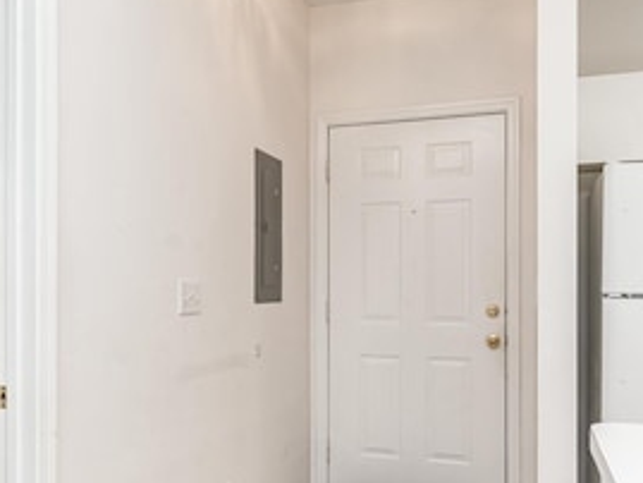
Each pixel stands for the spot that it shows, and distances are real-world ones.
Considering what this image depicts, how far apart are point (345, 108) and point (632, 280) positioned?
1.77m

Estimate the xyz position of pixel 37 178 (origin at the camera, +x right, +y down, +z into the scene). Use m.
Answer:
(-0.68, -0.15, 1.77)

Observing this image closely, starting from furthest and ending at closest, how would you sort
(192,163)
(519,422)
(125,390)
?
(519,422), (192,163), (125,390)

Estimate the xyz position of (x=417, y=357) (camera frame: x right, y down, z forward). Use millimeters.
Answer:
(470, 594, 3945)

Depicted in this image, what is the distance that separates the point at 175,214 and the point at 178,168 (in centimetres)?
16

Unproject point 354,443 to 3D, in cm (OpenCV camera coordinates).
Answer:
(16, 106, 401)

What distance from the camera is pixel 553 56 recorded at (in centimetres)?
283

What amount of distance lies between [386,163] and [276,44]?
86 cm

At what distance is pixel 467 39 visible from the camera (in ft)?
12.9

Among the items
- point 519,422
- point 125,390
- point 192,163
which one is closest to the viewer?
point 125,390

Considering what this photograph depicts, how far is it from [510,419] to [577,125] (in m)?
1.52

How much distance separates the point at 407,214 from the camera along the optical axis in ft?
13.1

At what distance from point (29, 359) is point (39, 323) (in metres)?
0.09

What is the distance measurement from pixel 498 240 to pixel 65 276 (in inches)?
97.6

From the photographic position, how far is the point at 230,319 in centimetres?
297

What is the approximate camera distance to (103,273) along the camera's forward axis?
2.06 meters

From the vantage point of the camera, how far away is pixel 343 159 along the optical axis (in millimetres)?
4094

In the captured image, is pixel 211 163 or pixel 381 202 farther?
pixel 381 202

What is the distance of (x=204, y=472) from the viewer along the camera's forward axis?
2695 millimetres

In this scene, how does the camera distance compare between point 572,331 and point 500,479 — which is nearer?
point 572,331

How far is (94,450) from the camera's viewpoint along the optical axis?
197cm

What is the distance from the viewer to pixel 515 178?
384cm

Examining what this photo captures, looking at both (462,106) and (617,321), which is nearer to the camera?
(617,321)
